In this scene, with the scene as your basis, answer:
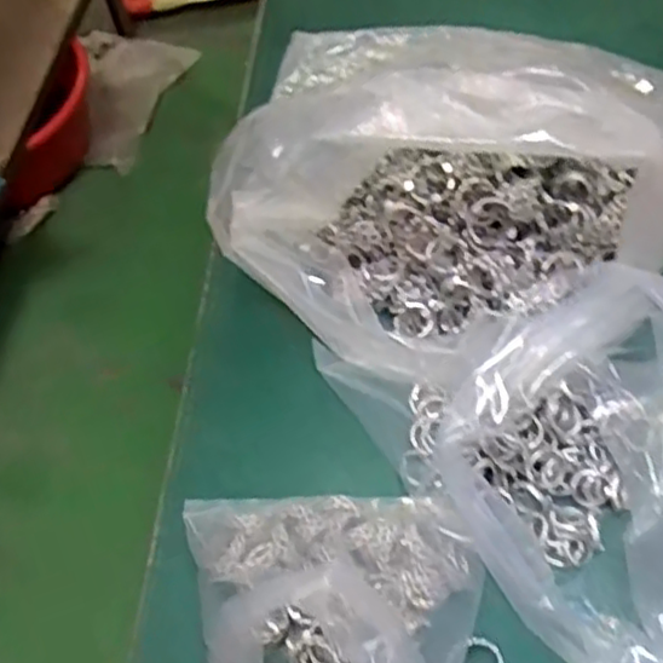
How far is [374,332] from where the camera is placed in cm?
41.0

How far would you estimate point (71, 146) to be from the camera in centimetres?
131.5

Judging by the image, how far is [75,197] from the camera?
4.565 feet

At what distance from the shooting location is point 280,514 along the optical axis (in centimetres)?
37.0

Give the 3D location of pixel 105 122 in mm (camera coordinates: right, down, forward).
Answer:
(-369, -342, 1353)

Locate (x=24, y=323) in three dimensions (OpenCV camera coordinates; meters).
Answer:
(-0.517, -0.013, 1.391)

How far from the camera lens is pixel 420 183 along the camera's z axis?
17.39 inches

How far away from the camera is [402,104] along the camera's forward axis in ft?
1.08

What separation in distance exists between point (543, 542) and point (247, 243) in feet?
0.67

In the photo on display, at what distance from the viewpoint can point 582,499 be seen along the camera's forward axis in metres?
0.38

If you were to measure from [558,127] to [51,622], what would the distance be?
984mm

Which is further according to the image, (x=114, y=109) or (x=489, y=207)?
(x=114, y=109)

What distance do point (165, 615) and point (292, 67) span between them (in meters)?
0.36

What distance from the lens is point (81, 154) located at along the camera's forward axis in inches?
53.05

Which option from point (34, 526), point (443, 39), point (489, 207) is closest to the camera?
point (489, 207)

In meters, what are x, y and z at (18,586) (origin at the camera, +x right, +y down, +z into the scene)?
(-0.417, 0.340, 1.091)

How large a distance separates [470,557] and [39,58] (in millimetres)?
1136

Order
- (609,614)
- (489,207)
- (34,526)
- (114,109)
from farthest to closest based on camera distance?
(114,109), (34,526), (489,207), (609,614)

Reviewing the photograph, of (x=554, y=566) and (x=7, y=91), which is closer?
(x=554, y=566)

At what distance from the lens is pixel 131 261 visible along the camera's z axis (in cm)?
146.8

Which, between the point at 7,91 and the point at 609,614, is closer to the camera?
the point at 609,614

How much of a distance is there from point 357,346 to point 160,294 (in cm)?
112.6

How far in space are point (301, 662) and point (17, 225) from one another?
1.16 m
